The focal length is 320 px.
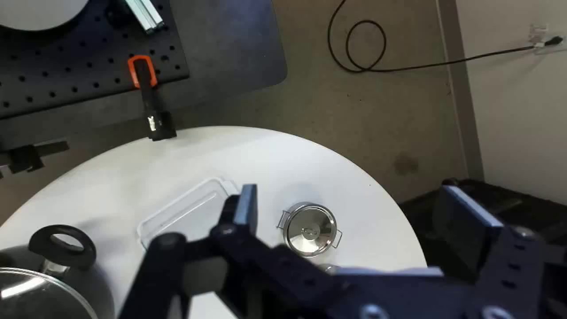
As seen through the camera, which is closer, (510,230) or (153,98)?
(510,230)

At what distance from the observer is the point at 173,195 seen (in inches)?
22.03

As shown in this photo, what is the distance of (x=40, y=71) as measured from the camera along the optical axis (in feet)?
1.390

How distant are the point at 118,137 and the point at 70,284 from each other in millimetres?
886

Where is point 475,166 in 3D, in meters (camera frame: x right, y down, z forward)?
(0.960, 0.029, 1.644)

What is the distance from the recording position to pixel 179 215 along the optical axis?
56.6 cm

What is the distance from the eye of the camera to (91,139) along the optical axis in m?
1.197

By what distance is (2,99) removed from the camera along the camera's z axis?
1.362ft

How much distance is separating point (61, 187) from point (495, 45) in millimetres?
1562

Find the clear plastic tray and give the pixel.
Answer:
[186,214]

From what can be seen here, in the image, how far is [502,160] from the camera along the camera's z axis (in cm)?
149.0

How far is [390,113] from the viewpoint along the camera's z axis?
154.4 centimetres

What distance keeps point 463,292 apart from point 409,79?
1621 mm

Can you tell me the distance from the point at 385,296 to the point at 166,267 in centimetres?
6.3

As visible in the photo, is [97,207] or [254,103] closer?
[97,207]

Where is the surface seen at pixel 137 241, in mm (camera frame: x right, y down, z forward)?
(-251, 137, 554)

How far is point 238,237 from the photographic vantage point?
11.3 cm

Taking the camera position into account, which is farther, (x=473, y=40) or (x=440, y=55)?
(x=440, y=55)
